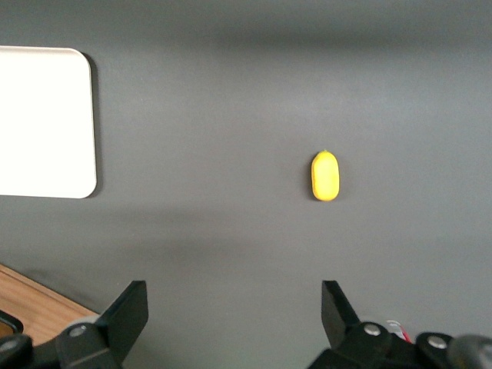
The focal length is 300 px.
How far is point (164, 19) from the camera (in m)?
0.504
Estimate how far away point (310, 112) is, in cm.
51.4
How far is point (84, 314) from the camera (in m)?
0.563
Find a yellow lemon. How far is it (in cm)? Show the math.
Position in the image: (324, 176)
Edges: (323, 150), (326, 201)
Size in the image = sqrt((326 - 323)^2 + (201 - 150)^2) = 51 px
Actual size ≈ 8.6 cm
Distance = focal length * actual size / size in the image = 300 * 8.6 / 51 = 50.6 cm
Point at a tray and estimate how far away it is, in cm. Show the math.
Position in the image: (47, 122)
Edges: (48, 48), (48, 197)
Size in the image = 197 - 48 = 149 px
Actual size ≈ 26.9 cm
Distance = focal length * actual size / size in the image = 300 * 26.9 / 149 = 54.2 cm
